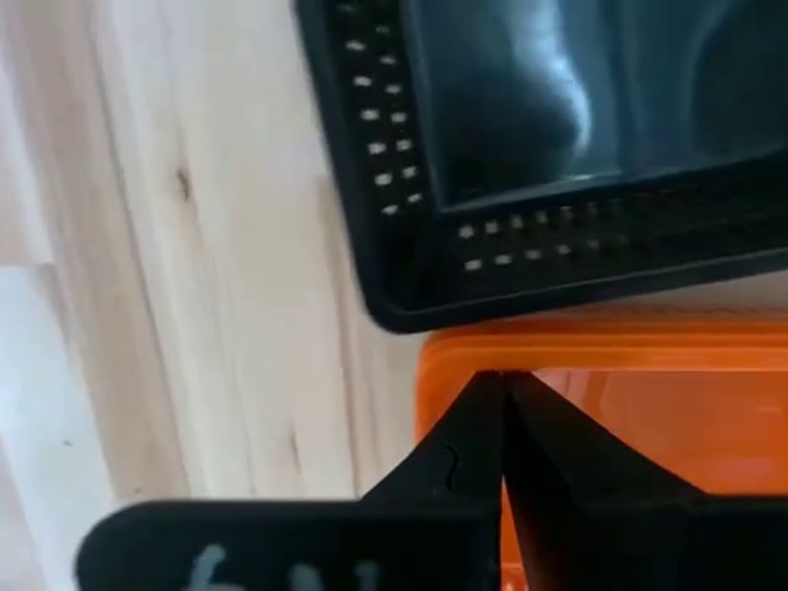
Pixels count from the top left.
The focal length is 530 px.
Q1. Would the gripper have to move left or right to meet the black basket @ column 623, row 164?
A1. Right for the black basket @ column 623, row 164.

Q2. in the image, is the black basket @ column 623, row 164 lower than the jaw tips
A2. No.

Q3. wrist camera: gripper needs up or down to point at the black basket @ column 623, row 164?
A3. That's a move up.

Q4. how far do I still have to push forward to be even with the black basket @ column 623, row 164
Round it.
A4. Approximately 11 centimetres.

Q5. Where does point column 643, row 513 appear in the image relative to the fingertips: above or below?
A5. Point column 643, row 513 appears below the fingertips in the image.

